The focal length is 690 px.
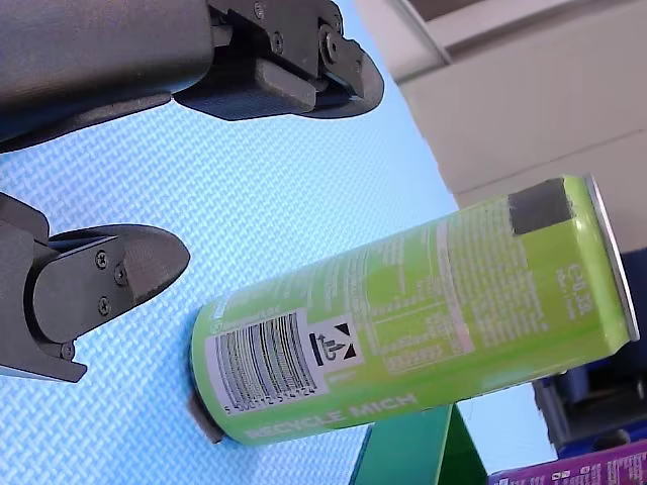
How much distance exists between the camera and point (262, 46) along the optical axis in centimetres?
12.2

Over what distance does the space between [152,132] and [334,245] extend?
141 mm

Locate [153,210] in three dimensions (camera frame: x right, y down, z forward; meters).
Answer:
(-0.044, -0.023, 0.240)

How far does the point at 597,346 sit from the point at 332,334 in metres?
0.079

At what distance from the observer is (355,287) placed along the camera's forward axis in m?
0.199

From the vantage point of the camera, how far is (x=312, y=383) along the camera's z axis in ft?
0.669

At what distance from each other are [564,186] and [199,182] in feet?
0.483

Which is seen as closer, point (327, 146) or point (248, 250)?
point (248, 250)

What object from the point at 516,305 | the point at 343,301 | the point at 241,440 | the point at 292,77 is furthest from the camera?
the point at 241,440

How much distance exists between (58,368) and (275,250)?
202 millimetres

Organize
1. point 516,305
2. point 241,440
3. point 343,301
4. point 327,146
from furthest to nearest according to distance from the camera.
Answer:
point 327,146, point 241,440, point 343,301, point 516,305

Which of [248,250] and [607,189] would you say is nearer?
[248,250]

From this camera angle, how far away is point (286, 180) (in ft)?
1.104

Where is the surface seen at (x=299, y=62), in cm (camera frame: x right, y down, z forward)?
(0.5, -4.3, 13.1)

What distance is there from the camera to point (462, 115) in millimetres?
2360

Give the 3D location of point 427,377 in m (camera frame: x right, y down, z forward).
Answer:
(0.043, 0.029, 0.189)

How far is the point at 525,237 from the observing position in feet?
0.566

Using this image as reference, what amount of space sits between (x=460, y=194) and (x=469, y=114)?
0.311 metres

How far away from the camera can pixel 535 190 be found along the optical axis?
18.1cm

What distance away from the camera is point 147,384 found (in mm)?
211

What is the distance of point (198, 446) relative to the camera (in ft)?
0.728

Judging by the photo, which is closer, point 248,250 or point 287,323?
point 287,323

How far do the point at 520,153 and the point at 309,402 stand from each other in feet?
7.695
